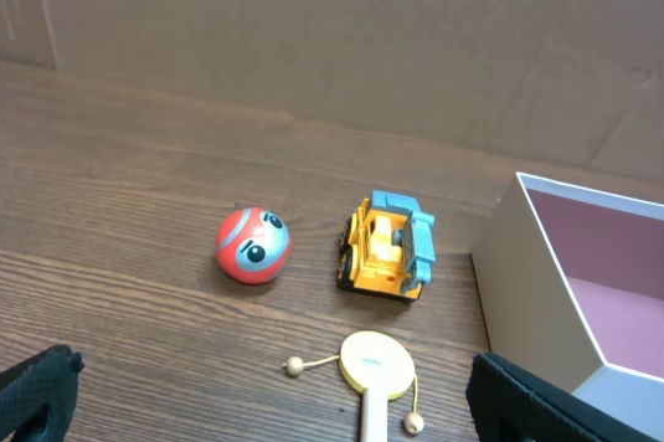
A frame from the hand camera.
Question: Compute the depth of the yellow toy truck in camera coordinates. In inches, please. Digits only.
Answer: 11.4

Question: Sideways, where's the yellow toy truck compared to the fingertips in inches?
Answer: right by 3.1

